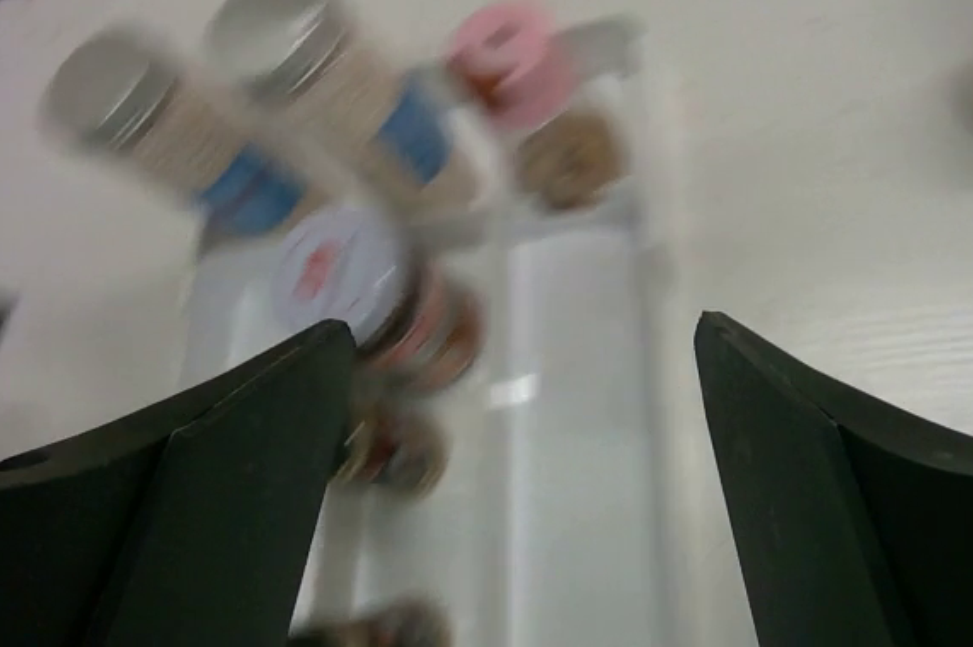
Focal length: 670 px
> Say whether the arm needs to shift left or right to align with the white-lidded jar at x=282, y=38.
Options: right | left
left
> At what distance from the camera does the white-and-red-capped jar at x=350, y=268 appear?
Options: 12 centimeters | 8 centimeters | 27 centimeters | 18 centimeters
27 centimeters
> The white-and-red-capped jar at x=350, y=268 sits on which side of the fingers, left or right?
Options: left | right
left
